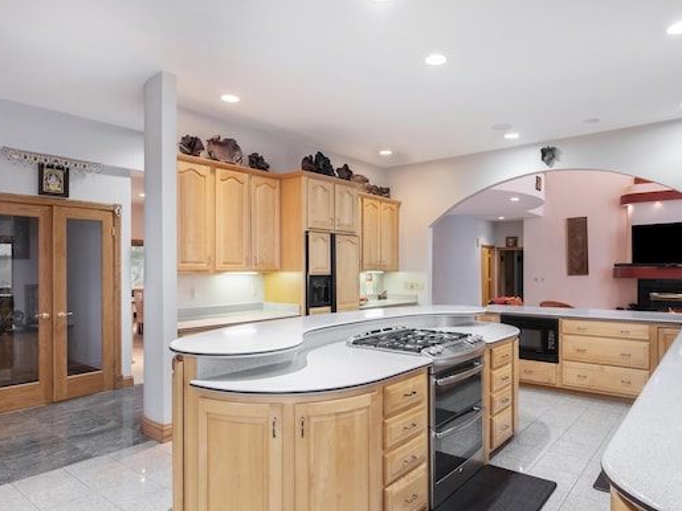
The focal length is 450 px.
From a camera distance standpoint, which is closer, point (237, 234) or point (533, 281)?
point (237, 234)

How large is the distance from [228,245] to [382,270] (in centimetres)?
263

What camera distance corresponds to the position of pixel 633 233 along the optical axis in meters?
9.03

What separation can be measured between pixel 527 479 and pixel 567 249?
8.19m

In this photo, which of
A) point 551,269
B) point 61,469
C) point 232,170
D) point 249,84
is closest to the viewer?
point 61,469

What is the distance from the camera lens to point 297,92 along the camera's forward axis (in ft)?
13.5

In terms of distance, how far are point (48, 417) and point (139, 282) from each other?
7839mm

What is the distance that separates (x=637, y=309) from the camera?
28.8ft

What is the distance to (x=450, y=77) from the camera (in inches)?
146

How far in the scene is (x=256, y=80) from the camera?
388 cm

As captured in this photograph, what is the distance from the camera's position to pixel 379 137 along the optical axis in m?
5.49

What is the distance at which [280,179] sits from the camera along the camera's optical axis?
17.4 ft

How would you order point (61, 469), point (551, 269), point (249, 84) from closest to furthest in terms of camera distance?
point (61, 469) < point (249, 84) < point (551, 269)

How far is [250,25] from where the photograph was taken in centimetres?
299

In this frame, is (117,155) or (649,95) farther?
(117,155)

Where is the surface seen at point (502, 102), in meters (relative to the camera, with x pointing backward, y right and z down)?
(-4.24, 1.53, -1.45)

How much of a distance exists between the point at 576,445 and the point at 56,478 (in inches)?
146

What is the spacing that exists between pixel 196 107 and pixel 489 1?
3.04 m

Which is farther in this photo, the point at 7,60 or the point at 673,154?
the point at 673,154

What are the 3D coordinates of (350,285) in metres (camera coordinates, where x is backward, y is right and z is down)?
(-5.73, 0.13, 0.38)

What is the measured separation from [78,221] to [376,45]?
12.3 feet

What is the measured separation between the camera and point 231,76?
3811 millimetres

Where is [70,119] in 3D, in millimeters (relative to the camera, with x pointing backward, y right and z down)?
(-4819, -2740, -1379)
